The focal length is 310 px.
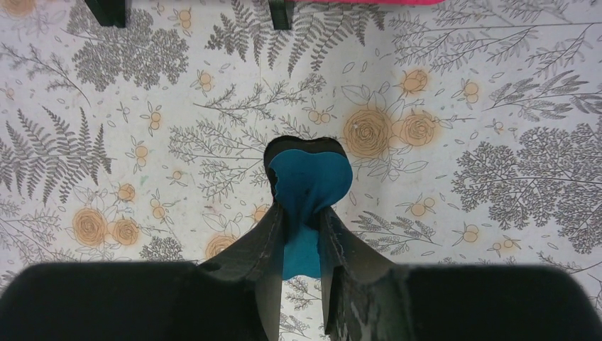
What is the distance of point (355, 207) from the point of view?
0.885 ft

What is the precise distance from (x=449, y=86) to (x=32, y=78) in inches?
15.70

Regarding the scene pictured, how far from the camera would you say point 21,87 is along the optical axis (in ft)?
1.02

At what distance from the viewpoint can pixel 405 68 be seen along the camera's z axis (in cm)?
25.4

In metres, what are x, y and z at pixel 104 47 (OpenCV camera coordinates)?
(-0.192, -0.122, 0.294)

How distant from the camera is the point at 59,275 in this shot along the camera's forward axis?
3.3cm

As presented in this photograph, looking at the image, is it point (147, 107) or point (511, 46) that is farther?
point (147, 107)

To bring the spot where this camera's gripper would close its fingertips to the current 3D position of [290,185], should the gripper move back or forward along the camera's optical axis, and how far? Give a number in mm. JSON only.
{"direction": "back", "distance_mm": 19}

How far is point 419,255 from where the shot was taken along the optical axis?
0.869ft

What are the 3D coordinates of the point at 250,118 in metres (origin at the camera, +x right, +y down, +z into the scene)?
(-0.048, -0.051, 0.277)

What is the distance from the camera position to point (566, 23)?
0.23 metres

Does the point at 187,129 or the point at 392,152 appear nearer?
the point at 392,152

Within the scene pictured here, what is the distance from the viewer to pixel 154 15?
0.930 feet

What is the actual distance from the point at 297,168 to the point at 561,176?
0.783 ft

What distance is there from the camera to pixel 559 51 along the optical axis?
23.6 cm

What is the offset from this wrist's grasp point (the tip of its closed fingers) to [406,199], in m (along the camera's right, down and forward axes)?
(0.088, 0.004, 0.113)

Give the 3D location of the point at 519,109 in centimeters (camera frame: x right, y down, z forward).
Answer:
(17.3, -5.2, 24.4)

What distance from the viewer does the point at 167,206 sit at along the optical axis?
29.6cm

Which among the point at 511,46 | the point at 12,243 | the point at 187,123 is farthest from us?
the point at 12,243

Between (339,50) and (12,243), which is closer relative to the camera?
(339,50)

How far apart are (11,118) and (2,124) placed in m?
0.01

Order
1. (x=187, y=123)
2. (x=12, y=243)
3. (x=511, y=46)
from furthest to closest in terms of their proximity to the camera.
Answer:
(x=12, y=243)
(x=187, y=123)
(x=511, y=46)

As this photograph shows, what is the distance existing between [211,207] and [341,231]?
8.27 inches

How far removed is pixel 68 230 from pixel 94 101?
0.447 ft

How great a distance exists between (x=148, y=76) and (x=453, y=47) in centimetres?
27.1

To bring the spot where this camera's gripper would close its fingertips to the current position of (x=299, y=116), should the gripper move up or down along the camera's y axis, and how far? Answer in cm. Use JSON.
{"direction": "up", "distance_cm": 6.8}

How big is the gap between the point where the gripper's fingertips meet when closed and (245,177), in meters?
0.14
